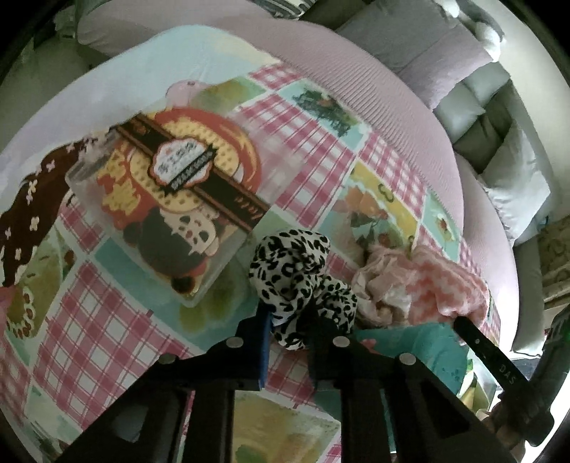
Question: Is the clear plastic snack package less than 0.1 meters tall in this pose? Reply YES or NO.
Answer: YES

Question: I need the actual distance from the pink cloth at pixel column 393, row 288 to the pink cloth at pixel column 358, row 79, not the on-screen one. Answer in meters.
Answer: Roughly 0.416 meters.

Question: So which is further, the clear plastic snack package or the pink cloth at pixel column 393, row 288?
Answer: My answer is the pink cloth.

